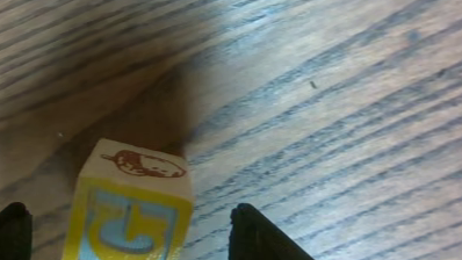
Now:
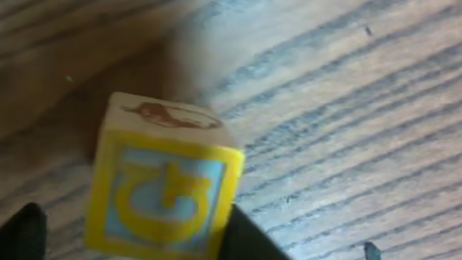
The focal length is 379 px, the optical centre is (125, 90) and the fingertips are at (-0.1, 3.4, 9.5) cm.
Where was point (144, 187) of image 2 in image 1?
[111, 225]
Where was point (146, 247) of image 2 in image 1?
out of view
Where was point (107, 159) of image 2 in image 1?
[81, 201]
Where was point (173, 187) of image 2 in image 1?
[135, 225]
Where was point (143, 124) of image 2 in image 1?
[113, 172]
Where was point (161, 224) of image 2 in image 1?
[125, 256]
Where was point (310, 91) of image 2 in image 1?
[268, 138]
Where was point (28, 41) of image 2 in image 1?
[24, 105]
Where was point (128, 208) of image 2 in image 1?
[98, 242]
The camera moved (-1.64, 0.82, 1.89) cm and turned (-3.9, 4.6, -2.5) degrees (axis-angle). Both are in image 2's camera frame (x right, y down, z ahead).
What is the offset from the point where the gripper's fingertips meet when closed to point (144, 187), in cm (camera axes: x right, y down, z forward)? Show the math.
Same point in image 1: (111, 225)
Lens distortion: small
With the camera's turn undone = (111, 225) rotated by (3.9, -4.6, 2.5) degrees = (76, 196)
Shift in x = 76 - 144 = -68 px
Pixels from centre = 76 - 125 = -49 px
Depth = (focal length · move right - pixels from centre · move ahead) / shift = (379 · (-1.64) - (-49) · 1.89) / (-68) = (-621.56 - (-92.61)) / (-68) = -528.95 / (-68) = 7.8 cm
Right of the camera = (x - centre x) · depth / focal length = (144 - 125) · 7.8 / 379 = 0.4 cm
Down from the camera = (y - centre y) · depth / focal length = (187 - 90) · 7.8 / 379 = 2.0 cm
From the fingertips = (right, down, depth) - fingertips = (0.4, 2.0, 7.8) - (-0.1, 3.4, 9.5) = (0.5, -1.4, -1.7) cm
Is that point where the fingertips would close? no
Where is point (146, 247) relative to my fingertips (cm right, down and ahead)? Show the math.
Same point in image 1: out of view, so can't triangulate
Estimated depth ≈ 8.1 cm
Right of the camera = (x - centre x) · depth / focal length = (146 - 125) · 8.1 / 379 = 0.4 cm
Down from the camera = (y - centre y) · depth / focal length = (247 - 90) · 8.1 / 379 = 3.4 cm
From the fingertips = (right, down, depth) - fingertips = (0.4, 3.4, 8.1) - (-0.1, 3.4, 9.5) = (0.5, 0.0, -1.4) cm
Is that point where the fingertips would close? yes
